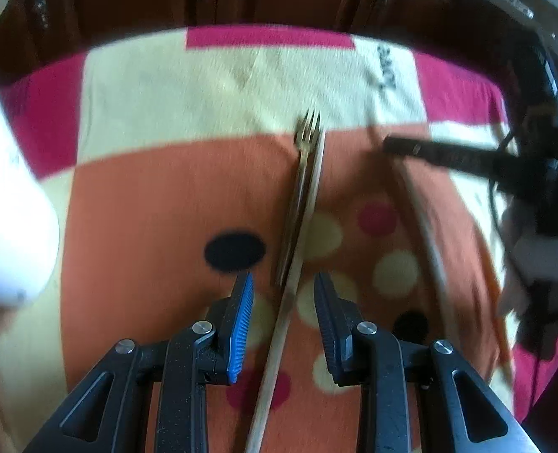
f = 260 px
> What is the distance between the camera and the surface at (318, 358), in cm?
13.3 centimetres
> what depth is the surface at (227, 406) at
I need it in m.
0.113 metres
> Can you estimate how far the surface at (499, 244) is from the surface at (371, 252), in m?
0.167 metres
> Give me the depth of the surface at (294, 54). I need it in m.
0.194 metres
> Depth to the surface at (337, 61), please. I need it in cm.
20.6 centimetres
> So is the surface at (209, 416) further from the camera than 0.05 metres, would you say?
yes
